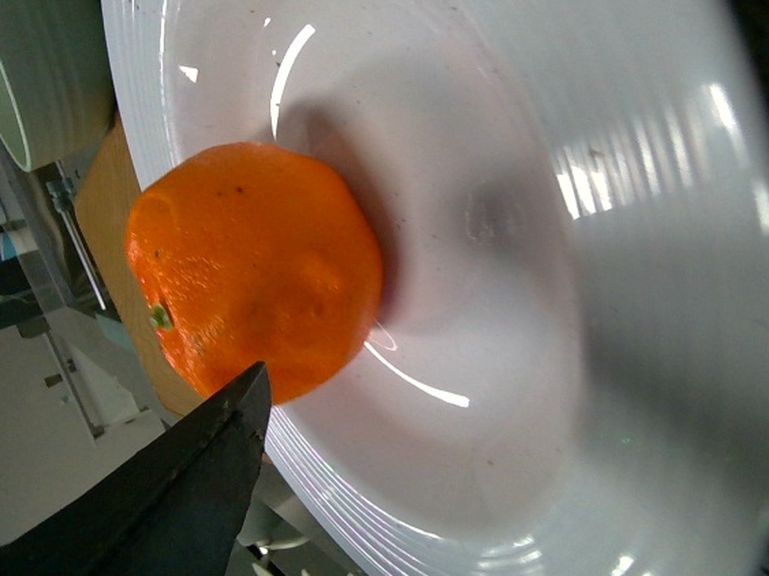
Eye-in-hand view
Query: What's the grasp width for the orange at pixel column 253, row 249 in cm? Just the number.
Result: 6.0
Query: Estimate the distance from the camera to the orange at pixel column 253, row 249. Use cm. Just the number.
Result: 13.0
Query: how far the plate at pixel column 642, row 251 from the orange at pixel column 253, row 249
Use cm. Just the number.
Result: 9.2
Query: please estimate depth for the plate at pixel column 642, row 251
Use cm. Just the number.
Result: 7.4
